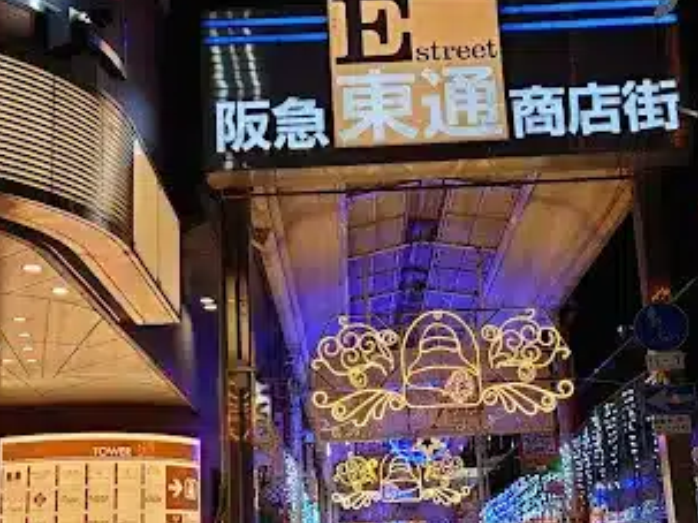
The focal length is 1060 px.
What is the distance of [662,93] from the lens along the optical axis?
11.6 metres

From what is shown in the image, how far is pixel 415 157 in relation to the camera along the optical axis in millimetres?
11405

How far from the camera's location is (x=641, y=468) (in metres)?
18.1

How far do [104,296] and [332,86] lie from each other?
3.56m

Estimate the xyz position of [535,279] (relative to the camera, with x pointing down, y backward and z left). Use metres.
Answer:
(0.31, -17.35, -3.06)

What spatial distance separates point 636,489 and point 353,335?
8056 millimetres

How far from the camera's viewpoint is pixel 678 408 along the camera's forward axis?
32.8 feet

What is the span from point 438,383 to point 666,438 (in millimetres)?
3060

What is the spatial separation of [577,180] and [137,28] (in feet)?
17.1

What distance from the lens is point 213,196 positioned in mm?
13536

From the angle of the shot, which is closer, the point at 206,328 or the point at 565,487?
the point at 206,328

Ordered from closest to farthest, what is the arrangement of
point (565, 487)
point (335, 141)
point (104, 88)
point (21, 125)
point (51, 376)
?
1. point (21, 125)
2. point (104, 88)
3. point (335, 141)
4. point (51, 376)
5. point (565, 487)

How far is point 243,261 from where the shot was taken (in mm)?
12403

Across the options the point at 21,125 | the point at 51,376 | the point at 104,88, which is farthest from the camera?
the point at 51,376

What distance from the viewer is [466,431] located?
53.5 ft

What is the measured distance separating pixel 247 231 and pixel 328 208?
55.8 inches

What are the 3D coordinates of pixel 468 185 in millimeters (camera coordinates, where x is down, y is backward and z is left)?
(-856, -12048, -1358)

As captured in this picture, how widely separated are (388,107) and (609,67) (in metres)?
2.51

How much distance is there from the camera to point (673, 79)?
11.7m

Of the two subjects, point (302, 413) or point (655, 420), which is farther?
point (302, 413)

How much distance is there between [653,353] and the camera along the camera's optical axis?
10172 millimetres

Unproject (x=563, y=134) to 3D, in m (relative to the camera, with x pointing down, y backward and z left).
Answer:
(-1.35, -11.41, -2.30)

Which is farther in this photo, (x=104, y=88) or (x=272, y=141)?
(x=272, y=141)
